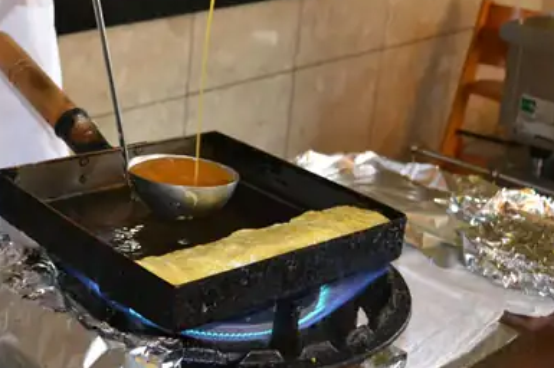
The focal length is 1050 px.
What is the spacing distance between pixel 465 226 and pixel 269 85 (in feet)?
3.98

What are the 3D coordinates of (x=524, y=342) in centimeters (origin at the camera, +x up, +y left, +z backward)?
(-18, -28, -123)

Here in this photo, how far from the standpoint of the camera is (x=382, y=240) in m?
1.00

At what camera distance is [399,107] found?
3.06 m

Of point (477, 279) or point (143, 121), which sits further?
point (143, 121)

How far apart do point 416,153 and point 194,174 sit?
0.80m

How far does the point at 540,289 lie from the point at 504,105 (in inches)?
33.7

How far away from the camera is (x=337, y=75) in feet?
9.03

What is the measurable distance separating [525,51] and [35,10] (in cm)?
104

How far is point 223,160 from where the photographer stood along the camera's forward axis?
3.93 ft

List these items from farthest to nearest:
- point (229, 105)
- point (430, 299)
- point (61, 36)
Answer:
point (229, 105) → point (61, 36) → point (430, 299)

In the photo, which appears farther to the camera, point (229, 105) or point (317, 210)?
point (229, 105)

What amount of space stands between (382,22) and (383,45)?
7 cm

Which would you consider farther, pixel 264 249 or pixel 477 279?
pixel 477 279

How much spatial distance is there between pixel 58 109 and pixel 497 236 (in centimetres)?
61

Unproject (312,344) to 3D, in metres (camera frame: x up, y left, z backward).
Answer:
(-0.14, -0.03, -0.95)

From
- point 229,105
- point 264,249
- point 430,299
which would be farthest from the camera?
point 229,105

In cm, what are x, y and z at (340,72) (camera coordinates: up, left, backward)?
(29, -16, -276)

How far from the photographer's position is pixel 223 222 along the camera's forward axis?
1.09 metres

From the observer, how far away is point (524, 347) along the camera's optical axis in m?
1.22

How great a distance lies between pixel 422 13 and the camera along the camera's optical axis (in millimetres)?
2980

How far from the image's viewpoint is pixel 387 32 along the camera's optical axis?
2.88 m

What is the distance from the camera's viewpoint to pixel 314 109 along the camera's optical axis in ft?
8.93
